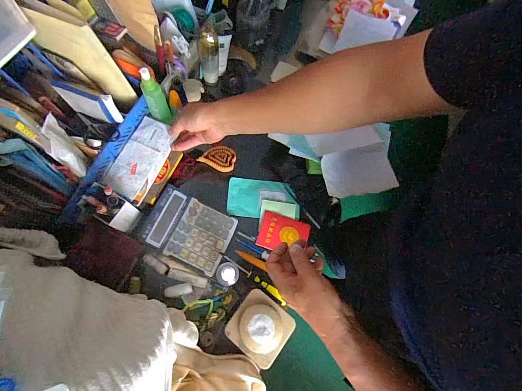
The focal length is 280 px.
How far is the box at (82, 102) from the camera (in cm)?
51.3
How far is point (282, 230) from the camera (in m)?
0.595
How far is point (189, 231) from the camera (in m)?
0.555
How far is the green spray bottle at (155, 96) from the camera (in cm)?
54.7
